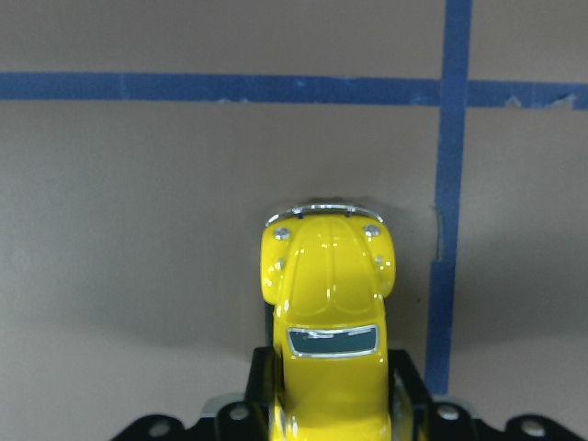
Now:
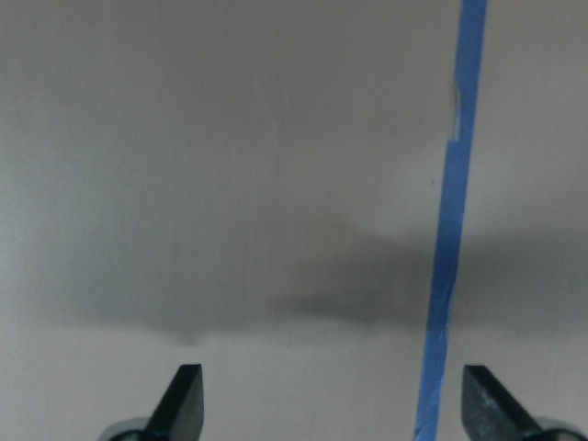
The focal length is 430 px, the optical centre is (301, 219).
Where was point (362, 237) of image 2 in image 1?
hidden
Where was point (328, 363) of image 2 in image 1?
out of view
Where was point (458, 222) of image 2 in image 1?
[448, 330]
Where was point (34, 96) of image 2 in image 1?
[31, 237]
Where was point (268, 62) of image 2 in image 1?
[255, 194]
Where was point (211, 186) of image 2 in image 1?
[206, 310]
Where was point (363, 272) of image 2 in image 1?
hidden
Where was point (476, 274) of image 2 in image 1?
[468, 377]
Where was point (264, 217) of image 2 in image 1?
[258, 336]
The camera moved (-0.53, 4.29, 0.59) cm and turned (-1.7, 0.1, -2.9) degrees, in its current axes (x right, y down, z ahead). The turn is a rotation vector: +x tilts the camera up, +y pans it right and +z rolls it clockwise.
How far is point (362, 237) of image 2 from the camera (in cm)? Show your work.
Match in image 1: hidden, so can't triangulate
Depth ≈ 17.7 cm
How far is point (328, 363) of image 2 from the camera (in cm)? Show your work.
Match in image 1: out of view, so can't triangulate
Depth ≈ 18.9 cm
